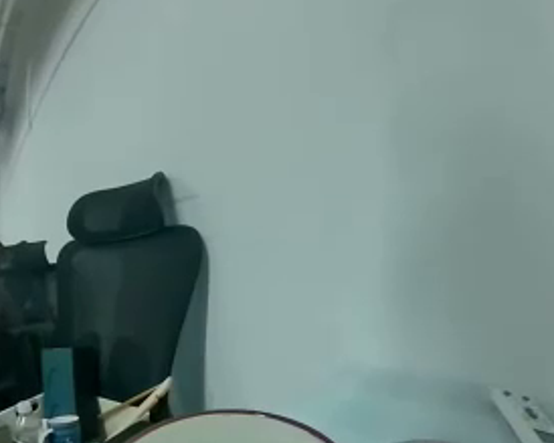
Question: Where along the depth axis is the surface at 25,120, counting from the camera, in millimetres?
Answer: Around 2206 mm.

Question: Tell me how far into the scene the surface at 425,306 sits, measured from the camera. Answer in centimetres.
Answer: Depth: 38.5 cm.

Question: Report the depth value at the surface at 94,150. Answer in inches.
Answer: It's about 43.9 in away.

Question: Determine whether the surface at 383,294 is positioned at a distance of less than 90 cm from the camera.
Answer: yes

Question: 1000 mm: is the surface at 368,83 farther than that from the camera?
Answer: no

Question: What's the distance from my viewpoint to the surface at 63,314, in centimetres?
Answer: I'd say 73.2 cm.

